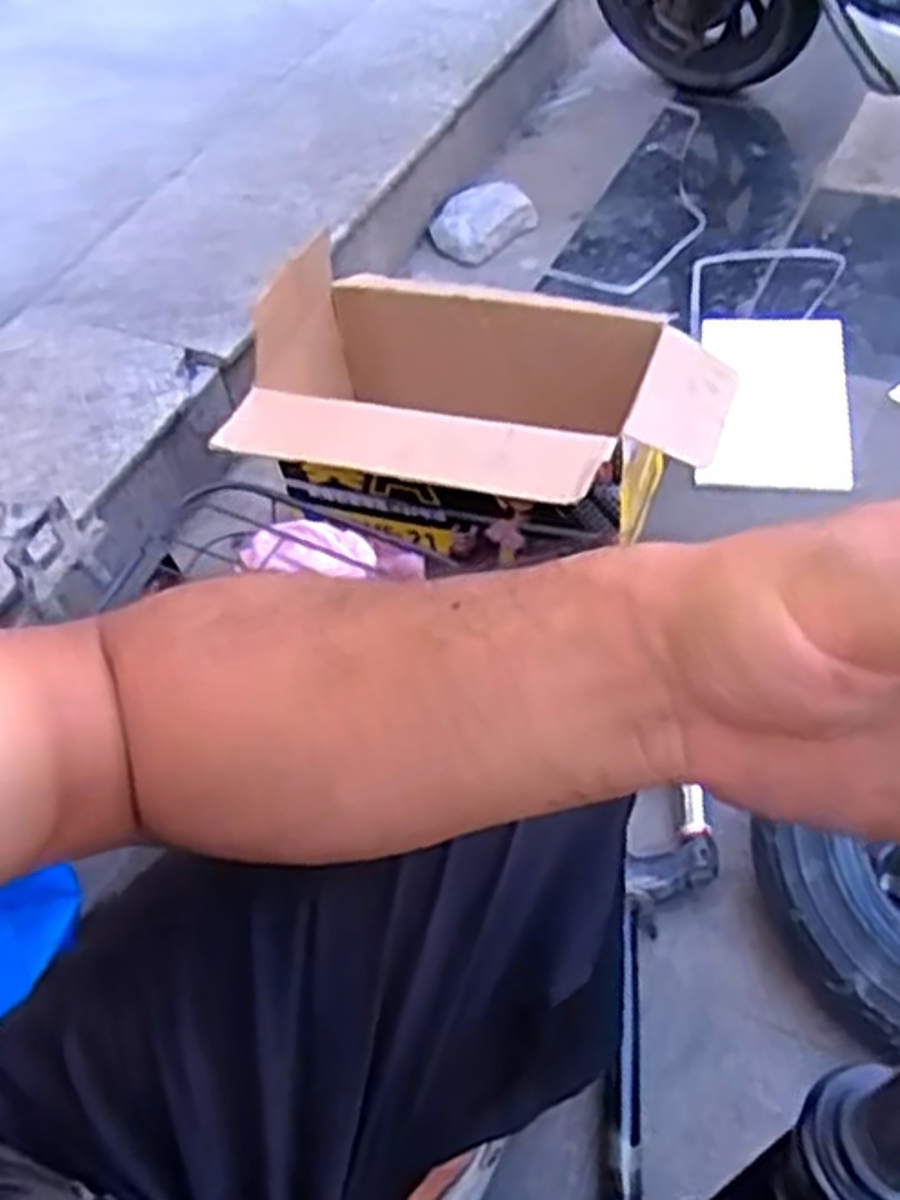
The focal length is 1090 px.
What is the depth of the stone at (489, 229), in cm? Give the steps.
Edges: (437, 252), (523, 191)
Actual size ≈ 16.1 cm
Apparent size = √((523 − 437)² + (252 − 191)²) = 105 px
Distance from the camera = focal length × actual size ÷ apparent size = 1090 × 16.1 ÷ 105 = 167.1 cm
